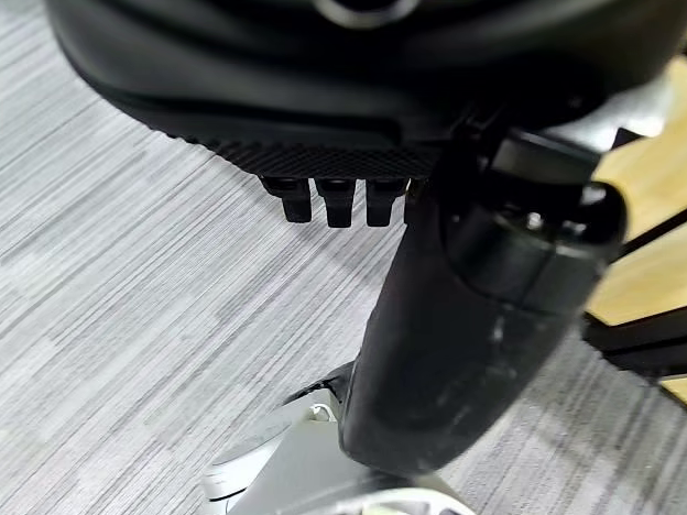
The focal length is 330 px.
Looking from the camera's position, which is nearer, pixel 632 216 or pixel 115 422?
pixel 632 216

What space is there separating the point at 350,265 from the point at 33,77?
99.2 centimetres

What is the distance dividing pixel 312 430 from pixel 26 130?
3.486 ft

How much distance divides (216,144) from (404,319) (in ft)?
0.158

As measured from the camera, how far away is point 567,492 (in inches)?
19.53

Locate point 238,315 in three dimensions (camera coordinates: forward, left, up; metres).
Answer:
(0.631, 0.194, -0.108)

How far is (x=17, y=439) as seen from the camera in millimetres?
558

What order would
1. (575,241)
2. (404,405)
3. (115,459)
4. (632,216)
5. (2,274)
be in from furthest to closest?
(2,274) > (115,459) > (632,216) > (404,405) > (575,241)

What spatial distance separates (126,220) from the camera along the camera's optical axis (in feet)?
2.389

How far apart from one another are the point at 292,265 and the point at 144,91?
0.623 m

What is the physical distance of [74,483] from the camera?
0.530 meters

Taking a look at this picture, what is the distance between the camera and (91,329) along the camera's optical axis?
630 mm

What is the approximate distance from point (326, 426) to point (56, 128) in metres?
1.017

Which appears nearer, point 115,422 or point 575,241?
point 575,241

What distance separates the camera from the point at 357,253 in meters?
0.674

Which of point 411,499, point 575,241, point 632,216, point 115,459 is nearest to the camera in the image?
point 575,241

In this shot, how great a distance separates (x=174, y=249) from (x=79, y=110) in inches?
19.24

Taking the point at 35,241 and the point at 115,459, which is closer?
the point at 115,459

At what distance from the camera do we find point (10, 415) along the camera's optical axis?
573mm

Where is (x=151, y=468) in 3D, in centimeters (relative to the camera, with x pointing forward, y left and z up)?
(53.5, 30.4, -33.5)

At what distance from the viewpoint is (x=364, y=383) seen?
8.0cm

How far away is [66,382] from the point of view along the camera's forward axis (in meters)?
0.593

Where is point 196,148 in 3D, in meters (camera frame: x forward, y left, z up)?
(0.803, 0.336, 0.252)
